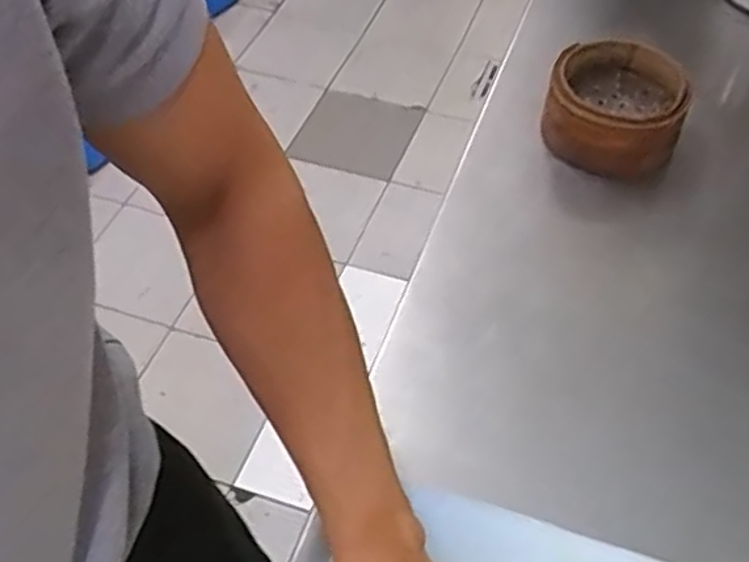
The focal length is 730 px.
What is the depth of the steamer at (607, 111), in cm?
71.2
